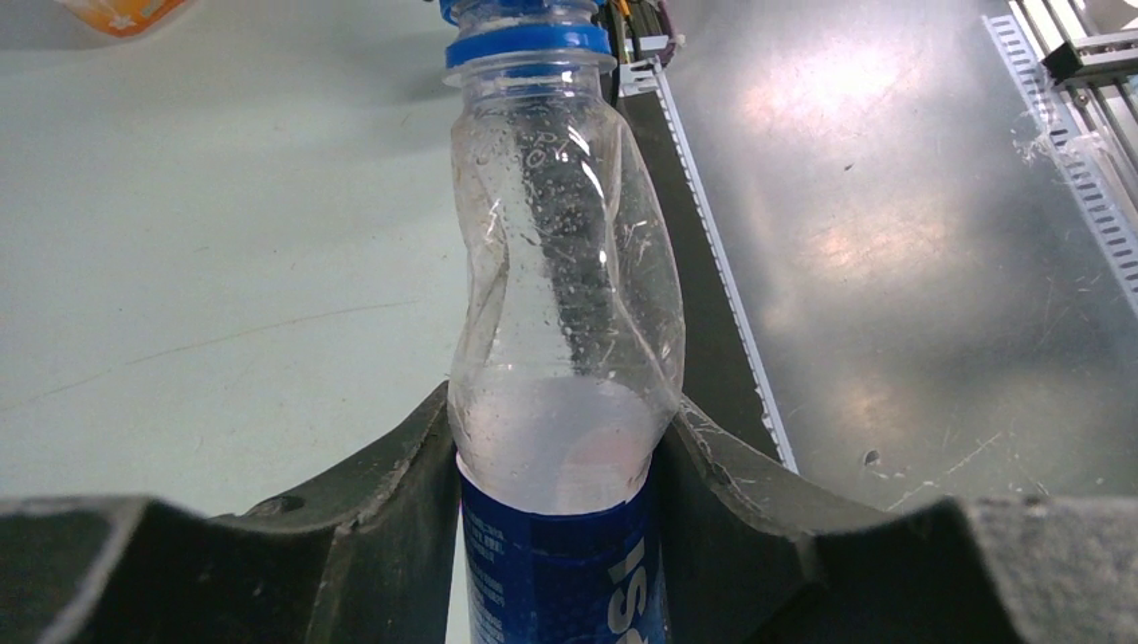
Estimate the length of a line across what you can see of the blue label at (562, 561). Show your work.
Real span ≈ 3.7 cm
Edge pixels: (467, 561), (659, 561)
Span in pixels = 659 − 467 = 192 px
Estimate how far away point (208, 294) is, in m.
0.39
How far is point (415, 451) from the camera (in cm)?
9.5
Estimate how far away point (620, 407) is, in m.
0.10
